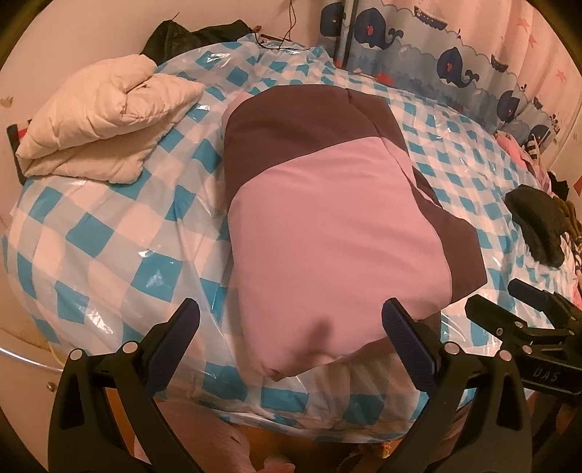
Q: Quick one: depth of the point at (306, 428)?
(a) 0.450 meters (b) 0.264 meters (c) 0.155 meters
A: b
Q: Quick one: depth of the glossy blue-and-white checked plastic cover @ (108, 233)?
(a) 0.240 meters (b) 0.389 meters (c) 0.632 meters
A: a
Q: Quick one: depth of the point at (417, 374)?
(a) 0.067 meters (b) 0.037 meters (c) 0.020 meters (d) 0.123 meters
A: a
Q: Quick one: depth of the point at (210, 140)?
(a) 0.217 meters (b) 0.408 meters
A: b
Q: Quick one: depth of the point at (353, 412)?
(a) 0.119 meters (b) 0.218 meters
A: b
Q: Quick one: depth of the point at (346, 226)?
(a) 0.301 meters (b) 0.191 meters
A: b
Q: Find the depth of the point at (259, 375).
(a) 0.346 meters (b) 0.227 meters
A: b
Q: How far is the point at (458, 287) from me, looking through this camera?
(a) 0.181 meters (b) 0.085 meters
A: a
